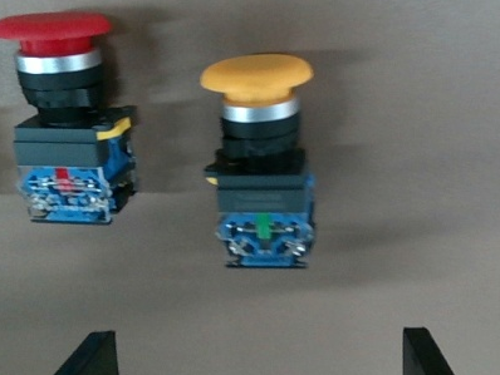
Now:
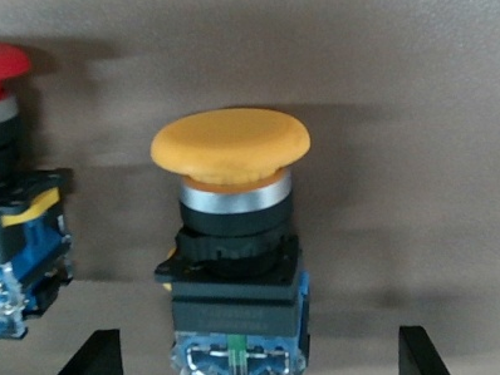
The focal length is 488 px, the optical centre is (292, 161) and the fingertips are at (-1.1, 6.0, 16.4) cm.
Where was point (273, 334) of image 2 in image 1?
[289, 212]
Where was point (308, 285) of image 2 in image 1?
[313, 182]
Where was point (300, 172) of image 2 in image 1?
[307, 99]
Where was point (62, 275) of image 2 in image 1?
[129, 187]
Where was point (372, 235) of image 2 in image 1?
[359, 149]
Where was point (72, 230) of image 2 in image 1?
[136, 153]
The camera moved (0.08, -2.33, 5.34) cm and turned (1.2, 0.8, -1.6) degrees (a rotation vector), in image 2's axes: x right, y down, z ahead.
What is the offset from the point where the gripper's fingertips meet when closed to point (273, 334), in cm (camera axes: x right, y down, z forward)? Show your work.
Same point in image 1: (289, 212)
Lens distortion: small
With the camera's turn undone = (289, 212) rotated by (-1.2, -0.8, 1.6) degrees = (281, 222)
Shift in y = 222 - 334 = -112 px
Pixels from centre = 222 - 161 = 61 px
Depth = (focal length × move down - pixels from centre × move ahead) / shift = (488 × (-2.33) - 61 × 5.34) / (-112) = (-1137.04 - 325.74) / (-112) = -1462.78 / (-112) = 13.1 cm
Right of the camera = (x - centre x) × depth / focal length = (273 - 292) × 13.1 / 488 = -0.5 cm
Down from the camera = (y - centre y) × depth / focal length = (334 - 161) × 13.1 / 488 = 4.6 cm
From the fingertips = (right, down, depth) - fingertips = (-0.5, 4.6, 13.1) - (-1.1, 6.0, 16.4) = (0.6, -1.4, -3.3) cm
Between the fingers? maybe
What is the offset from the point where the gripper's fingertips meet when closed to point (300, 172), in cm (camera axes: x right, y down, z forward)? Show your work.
Same point in image 1: (307, 99)
Lens distortion: small
With the camera's turn undone = (307, 99) rotated by (-1.2, -0.8, 1.6) degrees = (302, 110)
Shift in y = 110 - 172 = -62 px
Pixels from centre = 110 - 161 = -51 px
Depth = (focal length × move down - pixels from centre × move ahead) / shift = (488 × (-2.33) - (-51) × 5.34) / (-62) = (-1137.04 - (-272.34)) / (-62) = -864.7 / (-62) = 13.9 cm
Right of the camera = (x - centre x) × depth / focal length = (300 - 292) × 13.9 / 488 = 0.2 cm
Down from the camera = (y - centre y) × depth / focal length = (172 - 161) × 13.9 / 488 = 0.3 cm
From the fingertips = (right, down, depth) - fingertips = (0.2, 0.3, 13.9) - (-1.1, 6.0, 16.4) = (1.3, -5.7, -2.5) cm
Between the fingers? no
